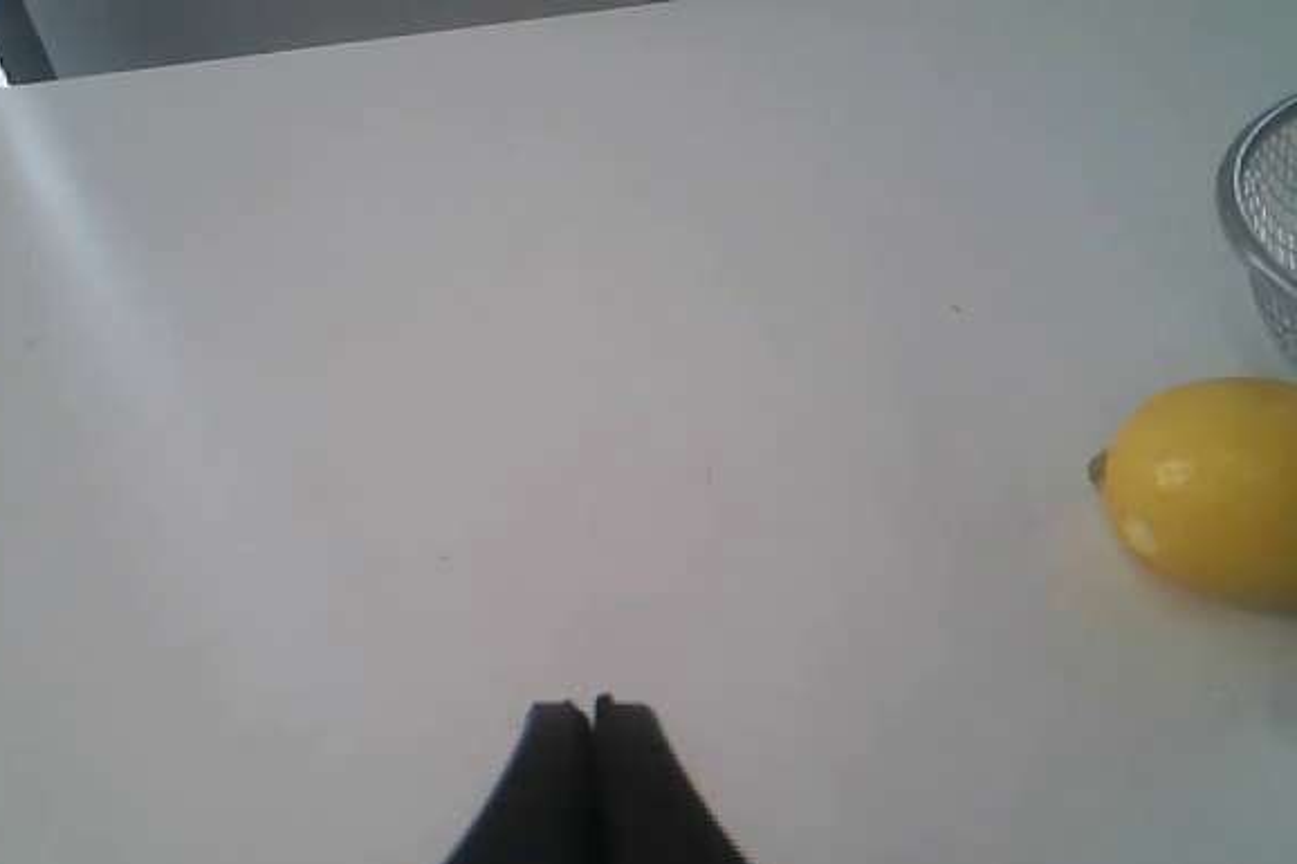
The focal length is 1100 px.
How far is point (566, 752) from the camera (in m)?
0.103
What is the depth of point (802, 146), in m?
0.505
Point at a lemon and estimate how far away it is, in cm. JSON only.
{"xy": [1194, 481], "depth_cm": 26.3}
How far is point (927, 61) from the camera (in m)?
0.562
